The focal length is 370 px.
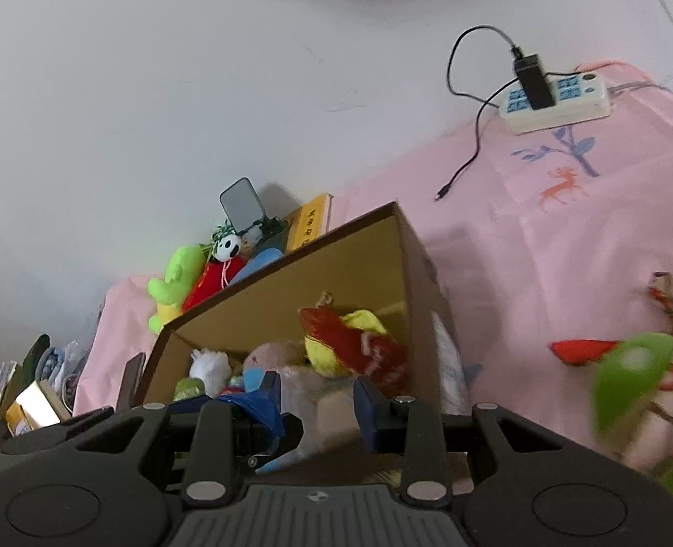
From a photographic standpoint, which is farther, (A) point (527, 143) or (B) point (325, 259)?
(A) point (527, 143)

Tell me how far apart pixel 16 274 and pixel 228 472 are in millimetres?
1252

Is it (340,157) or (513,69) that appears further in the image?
(340,157)

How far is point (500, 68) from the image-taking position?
476mm

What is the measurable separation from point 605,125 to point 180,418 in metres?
0.515

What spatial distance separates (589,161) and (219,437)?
17.32 inches

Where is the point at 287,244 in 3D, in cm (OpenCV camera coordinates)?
(-7.9, -4.8, 60.7)

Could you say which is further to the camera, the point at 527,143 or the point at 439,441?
the point at 527,143

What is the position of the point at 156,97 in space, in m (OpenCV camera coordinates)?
(-0.304, -0.305, 0.539)

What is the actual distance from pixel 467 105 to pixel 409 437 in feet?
1.890

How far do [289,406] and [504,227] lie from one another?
270 millimetres

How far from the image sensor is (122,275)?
0.816m

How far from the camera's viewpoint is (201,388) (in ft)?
1.079

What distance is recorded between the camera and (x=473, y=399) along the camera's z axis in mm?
258

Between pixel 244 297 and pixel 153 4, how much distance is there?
0.494 metres

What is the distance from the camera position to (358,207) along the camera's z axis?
22.32 inches

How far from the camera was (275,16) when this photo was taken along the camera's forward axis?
0.453 meters

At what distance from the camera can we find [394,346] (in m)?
0.289

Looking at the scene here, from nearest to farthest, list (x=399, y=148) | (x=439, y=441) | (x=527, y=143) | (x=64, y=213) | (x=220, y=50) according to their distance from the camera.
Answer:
(x=439, y=441) → (x=527, y=143) → (x=220, y=50) → (x=399, y=148) → (x=64, y=213)

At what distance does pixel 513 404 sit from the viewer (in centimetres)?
23.4

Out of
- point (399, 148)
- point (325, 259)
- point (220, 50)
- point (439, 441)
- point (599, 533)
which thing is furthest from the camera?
point (399, 148)

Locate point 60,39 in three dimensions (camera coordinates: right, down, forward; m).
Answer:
(-0.493, -0.436, 0.441)

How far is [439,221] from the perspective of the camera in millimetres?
430
